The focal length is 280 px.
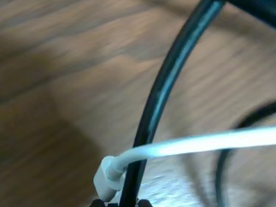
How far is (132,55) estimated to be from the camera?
122 mm

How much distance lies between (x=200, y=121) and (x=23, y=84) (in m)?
0.078

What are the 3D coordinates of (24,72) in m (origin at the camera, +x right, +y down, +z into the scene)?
(-0.046, -0.013, 0.110)

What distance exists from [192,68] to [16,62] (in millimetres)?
75

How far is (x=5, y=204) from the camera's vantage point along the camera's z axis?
0.104 meters

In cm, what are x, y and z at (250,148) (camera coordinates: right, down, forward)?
(5.2, 2.1, 13.2)

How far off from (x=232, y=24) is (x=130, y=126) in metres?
0.068

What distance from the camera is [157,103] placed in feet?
0.259

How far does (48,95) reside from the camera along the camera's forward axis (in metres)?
0.111

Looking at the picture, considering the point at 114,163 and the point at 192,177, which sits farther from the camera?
the point at 192,177

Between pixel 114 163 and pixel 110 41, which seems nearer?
pixel 114 163

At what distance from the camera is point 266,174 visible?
0.133m

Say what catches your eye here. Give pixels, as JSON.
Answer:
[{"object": "black cable", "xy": [166, 83]}]

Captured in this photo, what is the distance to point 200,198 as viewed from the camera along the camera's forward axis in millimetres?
124

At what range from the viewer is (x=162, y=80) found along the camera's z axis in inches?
3.04

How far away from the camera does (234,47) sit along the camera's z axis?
0.440ft

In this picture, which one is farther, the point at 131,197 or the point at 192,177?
the point at 192,177
